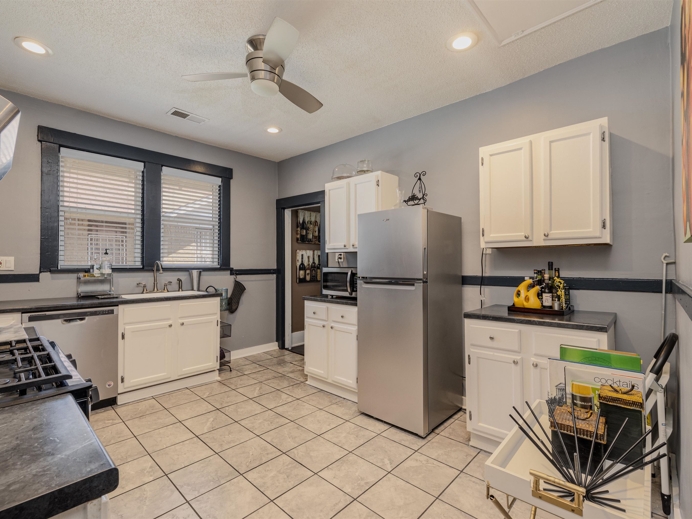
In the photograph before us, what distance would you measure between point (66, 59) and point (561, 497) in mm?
3617

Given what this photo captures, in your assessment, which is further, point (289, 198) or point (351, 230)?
point (289, 198)

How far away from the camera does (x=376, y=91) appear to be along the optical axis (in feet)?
9.91

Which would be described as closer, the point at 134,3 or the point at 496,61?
the point at 134,3

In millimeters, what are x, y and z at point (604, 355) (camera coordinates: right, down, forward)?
(809, 302, 1085)

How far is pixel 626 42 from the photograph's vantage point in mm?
2358

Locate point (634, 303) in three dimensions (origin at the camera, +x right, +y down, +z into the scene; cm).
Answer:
(192, 29, 231)

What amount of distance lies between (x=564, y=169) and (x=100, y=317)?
382 centimetres

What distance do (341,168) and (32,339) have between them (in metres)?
3.06

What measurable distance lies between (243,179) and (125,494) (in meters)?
3.72

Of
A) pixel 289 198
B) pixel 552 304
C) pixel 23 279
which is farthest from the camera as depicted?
pixel 289 198

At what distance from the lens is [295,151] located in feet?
15.2

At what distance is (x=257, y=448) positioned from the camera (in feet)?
7.81

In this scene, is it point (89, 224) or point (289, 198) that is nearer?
point (89, 224)

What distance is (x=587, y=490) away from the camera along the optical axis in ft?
2.31

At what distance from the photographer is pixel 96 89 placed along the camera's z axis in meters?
2.93

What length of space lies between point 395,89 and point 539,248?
1.77 m

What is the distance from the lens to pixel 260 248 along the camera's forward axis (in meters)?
4.91

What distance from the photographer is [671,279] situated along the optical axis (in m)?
2.16

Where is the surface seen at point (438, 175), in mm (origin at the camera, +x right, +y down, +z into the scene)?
(888, -812, 3323)

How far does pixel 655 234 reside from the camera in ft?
7.38

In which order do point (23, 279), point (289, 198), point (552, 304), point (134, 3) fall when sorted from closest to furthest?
point (134, 3), point (552, 304), point (23, 279), point (289, 198)

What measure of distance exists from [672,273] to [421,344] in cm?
163
